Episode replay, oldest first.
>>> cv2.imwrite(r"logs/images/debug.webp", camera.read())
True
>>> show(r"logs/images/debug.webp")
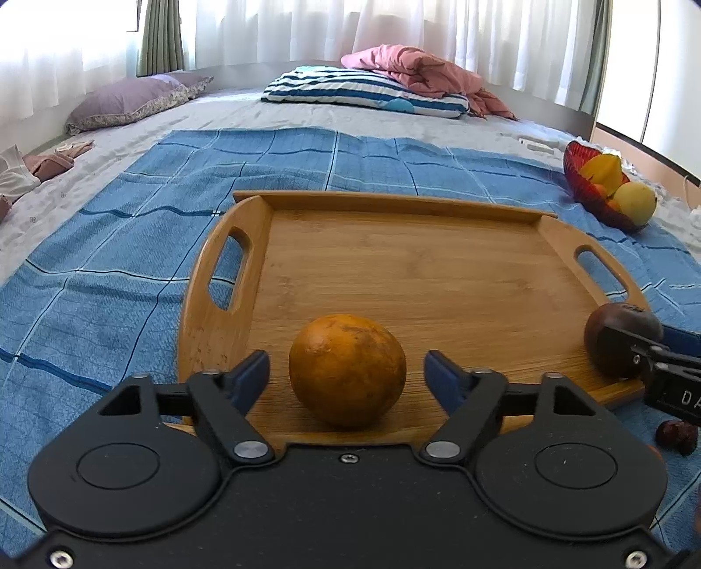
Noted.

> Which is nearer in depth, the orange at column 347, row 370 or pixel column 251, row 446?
pixel column 251, row 446
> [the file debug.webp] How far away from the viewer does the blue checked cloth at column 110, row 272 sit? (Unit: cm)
22
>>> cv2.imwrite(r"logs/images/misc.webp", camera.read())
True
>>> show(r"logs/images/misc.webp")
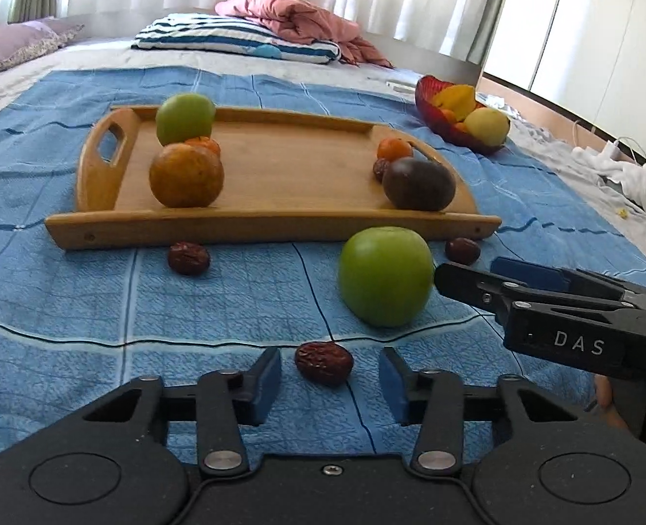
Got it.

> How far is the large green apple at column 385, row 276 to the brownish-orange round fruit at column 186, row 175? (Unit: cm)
14
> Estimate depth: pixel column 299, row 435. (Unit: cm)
14
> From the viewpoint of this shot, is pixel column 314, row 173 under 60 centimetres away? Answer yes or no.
yes
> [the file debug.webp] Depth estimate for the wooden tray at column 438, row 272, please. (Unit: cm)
26
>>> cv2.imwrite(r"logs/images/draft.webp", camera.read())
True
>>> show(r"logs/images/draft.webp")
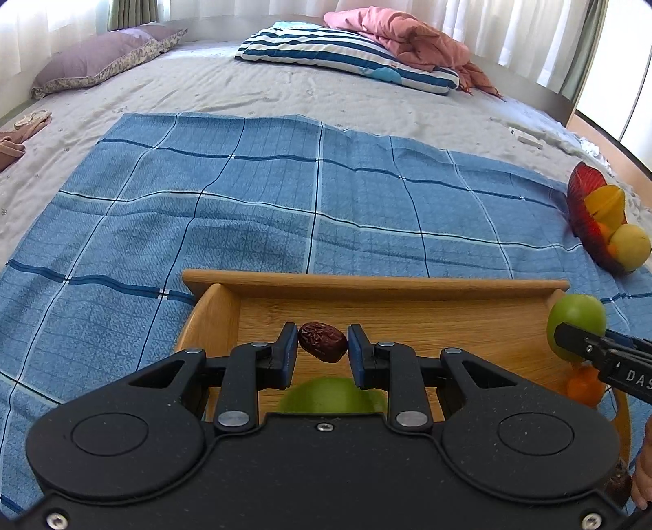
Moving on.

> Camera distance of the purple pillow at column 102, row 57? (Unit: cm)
62
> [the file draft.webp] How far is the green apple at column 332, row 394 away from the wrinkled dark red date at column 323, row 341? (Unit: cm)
3
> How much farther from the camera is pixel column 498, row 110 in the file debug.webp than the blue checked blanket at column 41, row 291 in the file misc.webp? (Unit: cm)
108
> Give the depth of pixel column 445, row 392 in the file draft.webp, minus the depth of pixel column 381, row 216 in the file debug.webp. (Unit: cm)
-23
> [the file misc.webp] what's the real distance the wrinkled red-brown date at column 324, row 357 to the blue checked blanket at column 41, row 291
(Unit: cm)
17
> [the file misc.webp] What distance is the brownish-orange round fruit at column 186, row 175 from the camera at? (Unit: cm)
22
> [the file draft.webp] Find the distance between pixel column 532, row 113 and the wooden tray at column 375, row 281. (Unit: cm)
135
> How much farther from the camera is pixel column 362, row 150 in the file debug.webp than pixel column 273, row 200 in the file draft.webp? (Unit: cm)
22
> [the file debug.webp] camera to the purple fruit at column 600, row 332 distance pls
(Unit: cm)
17
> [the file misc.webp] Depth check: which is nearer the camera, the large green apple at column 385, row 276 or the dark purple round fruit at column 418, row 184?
large green apple
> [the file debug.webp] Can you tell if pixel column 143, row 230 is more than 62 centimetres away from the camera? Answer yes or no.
no
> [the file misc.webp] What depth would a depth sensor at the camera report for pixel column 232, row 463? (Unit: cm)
6
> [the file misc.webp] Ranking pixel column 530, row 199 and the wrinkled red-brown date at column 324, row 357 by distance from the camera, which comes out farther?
pixel column 530, row 199
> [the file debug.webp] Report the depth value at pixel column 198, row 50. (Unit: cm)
120
